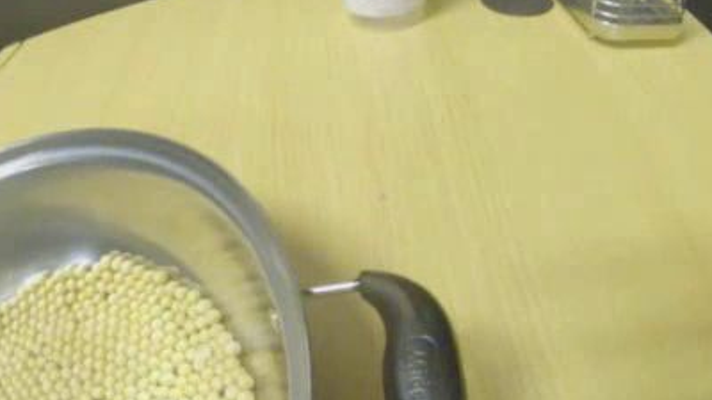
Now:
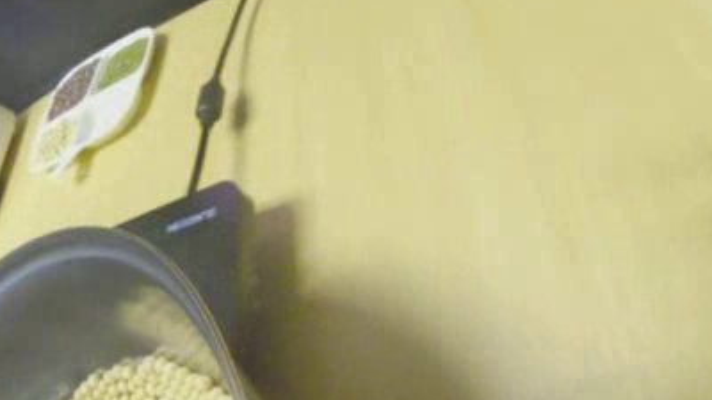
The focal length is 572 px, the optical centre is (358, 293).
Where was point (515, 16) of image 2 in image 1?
[127, 102]
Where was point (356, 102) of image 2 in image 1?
out of view
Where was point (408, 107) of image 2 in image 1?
hidden
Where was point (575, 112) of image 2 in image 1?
hidden
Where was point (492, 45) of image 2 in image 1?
[94, 126]
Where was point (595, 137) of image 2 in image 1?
hidden
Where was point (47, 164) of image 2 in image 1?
out of view
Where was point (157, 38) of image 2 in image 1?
out of view
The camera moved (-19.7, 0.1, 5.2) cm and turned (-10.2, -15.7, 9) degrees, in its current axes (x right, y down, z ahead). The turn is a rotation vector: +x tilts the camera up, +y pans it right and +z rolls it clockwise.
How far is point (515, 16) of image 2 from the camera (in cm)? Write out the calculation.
Same point in image 1: (127, 102)
Lens distortion: too large to triangulate
Depth ≈ 32.6 cm
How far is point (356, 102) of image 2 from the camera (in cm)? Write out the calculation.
Same point in image 1: out of view, so can't triangulate
Depth ≈ 35.6 cm
